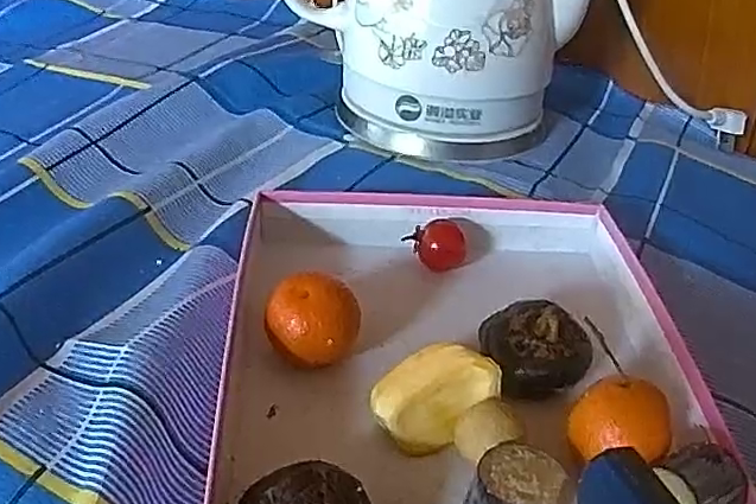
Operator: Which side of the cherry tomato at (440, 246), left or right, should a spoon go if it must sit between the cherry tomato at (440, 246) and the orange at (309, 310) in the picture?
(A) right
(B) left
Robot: B
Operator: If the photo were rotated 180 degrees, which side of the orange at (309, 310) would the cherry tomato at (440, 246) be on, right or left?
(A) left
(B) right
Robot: A
